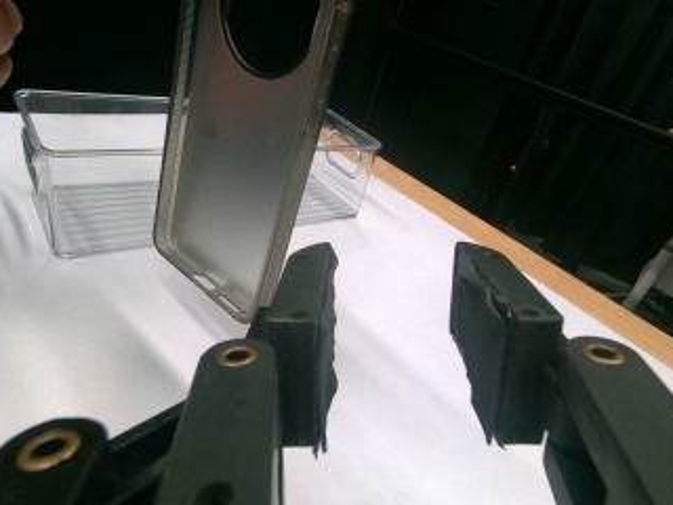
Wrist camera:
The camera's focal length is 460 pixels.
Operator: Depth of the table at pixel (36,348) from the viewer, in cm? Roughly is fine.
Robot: That's 24 cm.
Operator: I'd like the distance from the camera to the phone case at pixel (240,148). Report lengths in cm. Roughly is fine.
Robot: Maybe 18 cm.
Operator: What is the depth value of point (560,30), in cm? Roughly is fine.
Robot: It's 134 cm away.
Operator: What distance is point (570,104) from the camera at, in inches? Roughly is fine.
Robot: It's 40 in away.
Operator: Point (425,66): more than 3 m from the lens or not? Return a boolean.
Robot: False
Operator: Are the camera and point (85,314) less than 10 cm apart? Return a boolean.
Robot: False
